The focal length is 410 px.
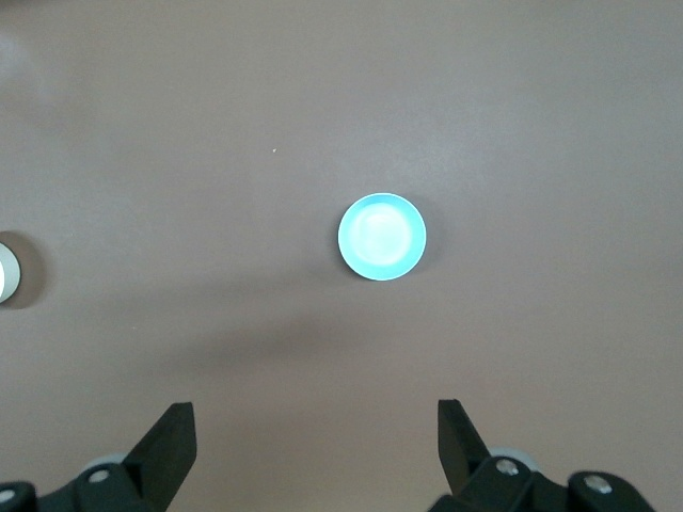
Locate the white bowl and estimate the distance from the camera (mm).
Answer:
(9,272), 602 mm

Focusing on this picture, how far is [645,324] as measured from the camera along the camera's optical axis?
609 mm

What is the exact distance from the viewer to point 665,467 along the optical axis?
63.5 cm

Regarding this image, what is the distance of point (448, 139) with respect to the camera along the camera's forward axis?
585 millimetres

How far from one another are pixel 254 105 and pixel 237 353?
0.369m

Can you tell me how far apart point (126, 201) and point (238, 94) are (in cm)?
22.8

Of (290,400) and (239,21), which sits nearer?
(239,21)

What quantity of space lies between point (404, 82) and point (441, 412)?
0.529 meters

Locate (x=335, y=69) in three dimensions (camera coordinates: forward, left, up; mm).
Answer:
(577, 12, 264)

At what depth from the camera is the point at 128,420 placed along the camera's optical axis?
0.650 m

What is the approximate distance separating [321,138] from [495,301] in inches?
13.73

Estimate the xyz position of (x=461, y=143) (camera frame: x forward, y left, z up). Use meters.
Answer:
(0.585, -0.167, 0.162)

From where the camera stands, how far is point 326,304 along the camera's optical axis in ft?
2.029

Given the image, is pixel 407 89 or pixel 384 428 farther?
pixel 384 428

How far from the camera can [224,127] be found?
0.591m

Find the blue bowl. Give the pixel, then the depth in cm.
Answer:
(382,237), 59.2 cm

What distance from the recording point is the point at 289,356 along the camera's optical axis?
24.80 inches

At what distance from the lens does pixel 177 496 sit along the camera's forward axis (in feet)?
2.172

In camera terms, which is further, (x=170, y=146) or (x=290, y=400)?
(x=290, y=400)
